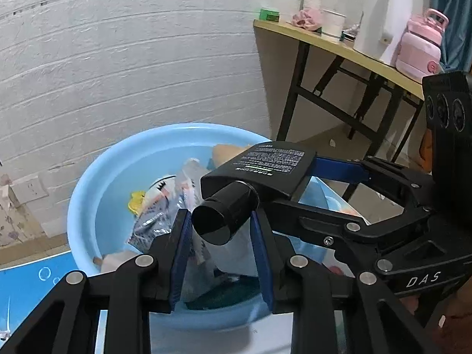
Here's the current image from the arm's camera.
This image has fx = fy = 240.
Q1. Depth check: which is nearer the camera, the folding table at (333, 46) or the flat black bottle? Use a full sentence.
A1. Of the folding table and the flat black bottle, nearest the camera position is the flat black bottle.

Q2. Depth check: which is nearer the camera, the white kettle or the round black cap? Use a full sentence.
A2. Of the white kettle and the round black cap, nearest the camera position is the round black cap.

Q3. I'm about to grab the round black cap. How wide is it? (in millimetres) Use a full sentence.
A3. For the round black cap, the width is 20 mm.

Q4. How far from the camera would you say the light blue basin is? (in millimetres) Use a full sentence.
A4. Along the camera's viewing axis, the light blue basin is 217 mm out.

